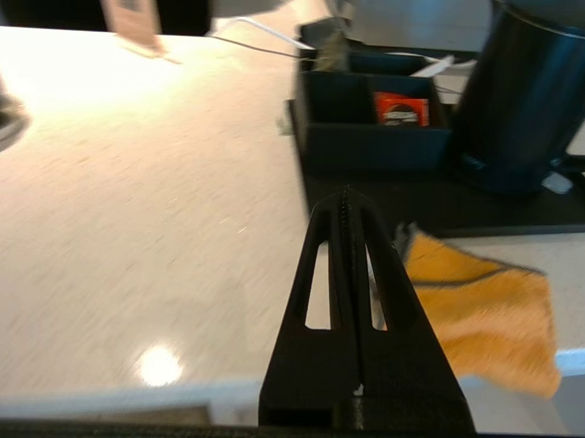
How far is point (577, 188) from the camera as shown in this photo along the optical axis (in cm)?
41.8

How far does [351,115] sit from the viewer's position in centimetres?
45.4

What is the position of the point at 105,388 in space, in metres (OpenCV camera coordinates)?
(-0.126, 0.115, 0.270)

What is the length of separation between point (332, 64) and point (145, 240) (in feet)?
0.88

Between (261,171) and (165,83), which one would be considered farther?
(165,83)

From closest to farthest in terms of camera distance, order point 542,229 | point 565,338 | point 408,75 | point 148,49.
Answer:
point 565,338 < point 542,229 < point 408,75 < point 148,49

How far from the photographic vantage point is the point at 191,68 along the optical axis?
562mm

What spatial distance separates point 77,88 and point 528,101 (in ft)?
1.72

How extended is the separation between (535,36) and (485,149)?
0.11 metres

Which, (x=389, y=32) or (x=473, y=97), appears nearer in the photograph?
(x=473, y=97)

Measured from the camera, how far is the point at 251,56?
0.59 meters

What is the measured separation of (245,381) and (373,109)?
0.984 ft

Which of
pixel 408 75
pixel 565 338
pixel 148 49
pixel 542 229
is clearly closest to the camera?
pixel 565 338

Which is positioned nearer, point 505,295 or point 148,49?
point 505,295

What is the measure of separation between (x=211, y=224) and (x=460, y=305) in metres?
0.23

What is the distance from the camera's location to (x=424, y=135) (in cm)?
39.6

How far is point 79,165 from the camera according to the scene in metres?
0.42

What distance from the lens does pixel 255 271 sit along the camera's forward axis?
338 mm

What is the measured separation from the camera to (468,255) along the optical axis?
13.62 inches

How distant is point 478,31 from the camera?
0.61 metres

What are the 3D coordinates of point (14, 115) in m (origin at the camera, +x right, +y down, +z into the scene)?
(-0.313, -0.116, 0.456)

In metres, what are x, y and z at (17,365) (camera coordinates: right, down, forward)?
(-0.190, 0.101, 0.279)

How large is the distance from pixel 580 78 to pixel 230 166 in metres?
0.34
